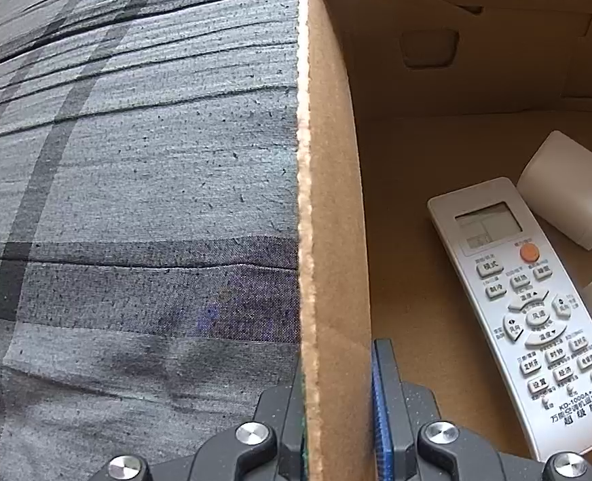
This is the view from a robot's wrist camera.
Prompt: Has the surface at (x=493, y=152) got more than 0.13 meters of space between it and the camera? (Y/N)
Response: Y

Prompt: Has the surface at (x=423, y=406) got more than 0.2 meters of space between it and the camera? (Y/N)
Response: N

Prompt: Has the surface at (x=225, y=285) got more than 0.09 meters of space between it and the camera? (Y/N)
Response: Y

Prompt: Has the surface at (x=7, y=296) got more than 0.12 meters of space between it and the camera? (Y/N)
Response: Y

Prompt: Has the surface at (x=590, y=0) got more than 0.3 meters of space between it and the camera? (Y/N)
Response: N

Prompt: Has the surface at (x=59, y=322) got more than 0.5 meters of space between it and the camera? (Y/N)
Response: N

